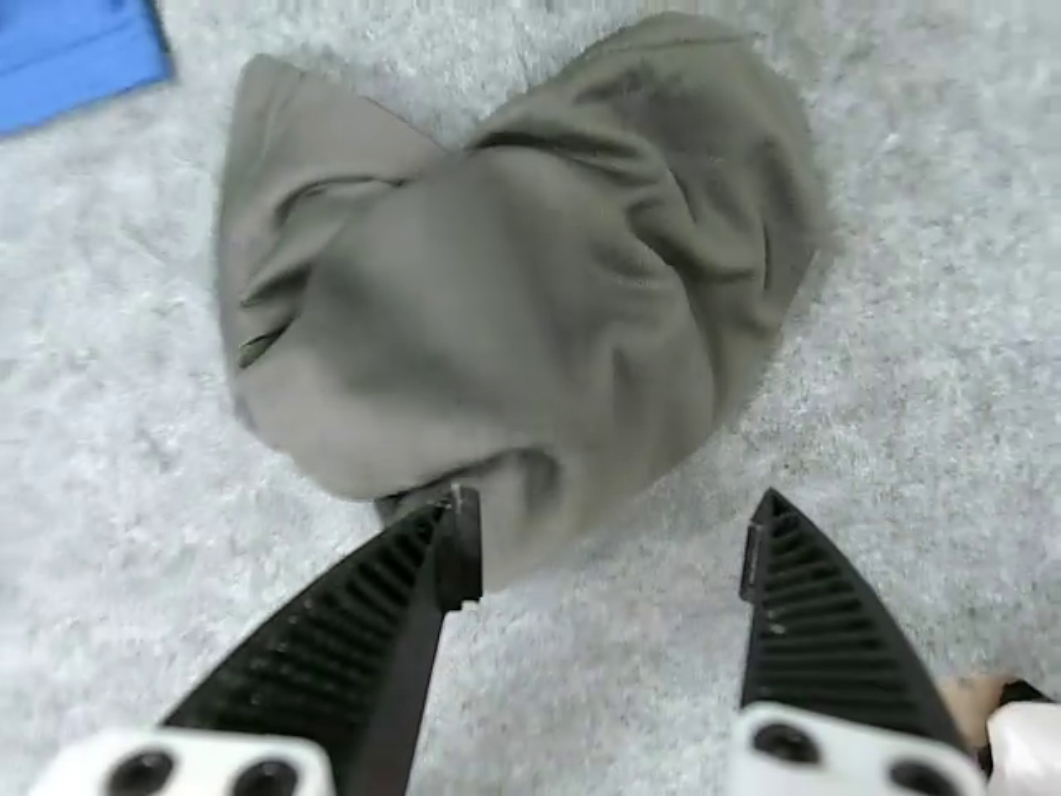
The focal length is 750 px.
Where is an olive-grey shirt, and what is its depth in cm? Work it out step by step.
Position in the image: (516, 299)
Endpoints: (223, 339), (803, 279)
Size in pixels = sqrt((803 - 223)^2 + (339 - 279)^2) = 583 px
Real size ≈ 20.0 cm
Depth = focal length * real size / size in pixels = 750 * 20.0 / 583 = 25.7 cm
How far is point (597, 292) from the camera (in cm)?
24.4
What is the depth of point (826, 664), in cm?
8.6
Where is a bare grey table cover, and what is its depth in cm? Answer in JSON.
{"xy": [930, 330], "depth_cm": 26.3}
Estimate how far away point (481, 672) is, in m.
0.283
